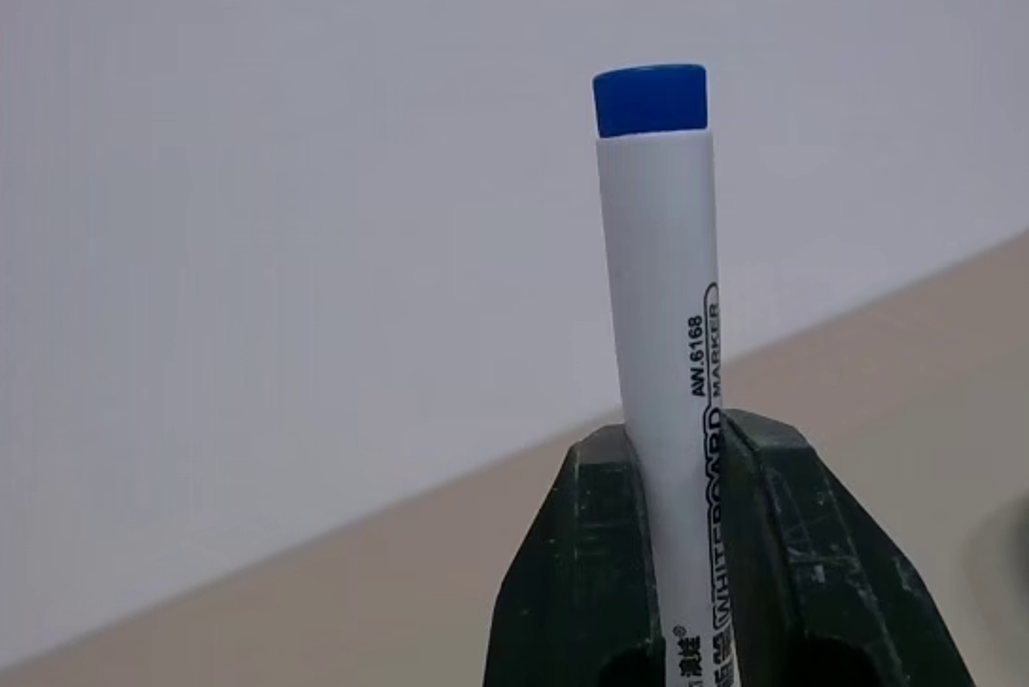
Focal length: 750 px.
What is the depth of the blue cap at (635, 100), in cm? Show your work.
Real size ≈ 1.3 cm
Endpoints: (596, 104), (705, 94)
Apparent size = √((705 - 596)² + (104 - 94)²) = 109 px
Distance = focal length × real size / apparent size = 750 × 1.3 / 109 = 8.9 cm
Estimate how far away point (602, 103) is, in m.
0.087
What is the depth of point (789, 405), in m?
0.564
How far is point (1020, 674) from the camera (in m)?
0.287
